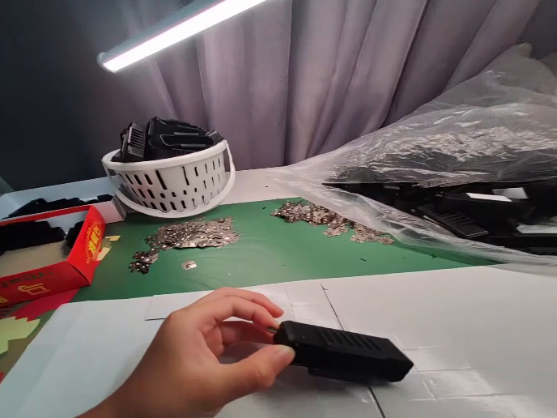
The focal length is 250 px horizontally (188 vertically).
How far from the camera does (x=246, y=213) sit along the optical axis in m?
0.362

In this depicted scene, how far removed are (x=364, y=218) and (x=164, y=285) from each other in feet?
0.762

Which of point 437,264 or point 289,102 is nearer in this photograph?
point 437,264

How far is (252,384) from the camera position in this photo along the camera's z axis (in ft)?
0.351

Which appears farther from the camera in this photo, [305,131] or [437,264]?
[305,131]

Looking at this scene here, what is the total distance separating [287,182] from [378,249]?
0.495 feet

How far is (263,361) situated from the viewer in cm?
11.5

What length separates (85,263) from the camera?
0.230 meters

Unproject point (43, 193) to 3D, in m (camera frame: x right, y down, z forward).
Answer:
(-0.455, -0.041, 0.421)

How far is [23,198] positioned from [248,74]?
19.67 inches

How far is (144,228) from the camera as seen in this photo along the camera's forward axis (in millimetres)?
334

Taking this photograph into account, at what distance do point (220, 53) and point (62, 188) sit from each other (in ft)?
1.366

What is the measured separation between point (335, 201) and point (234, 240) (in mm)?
136

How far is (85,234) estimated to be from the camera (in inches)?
10.10

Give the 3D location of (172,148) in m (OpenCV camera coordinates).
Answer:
(-0.128, -0.097, 0.292)

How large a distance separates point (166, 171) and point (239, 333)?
252 millimetres

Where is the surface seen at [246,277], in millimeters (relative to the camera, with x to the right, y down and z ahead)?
(-32, 88, 237)

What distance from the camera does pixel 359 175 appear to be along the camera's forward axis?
33.6 centimetres

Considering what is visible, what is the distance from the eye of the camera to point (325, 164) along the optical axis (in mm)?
368

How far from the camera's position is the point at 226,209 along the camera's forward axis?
1.245 ft
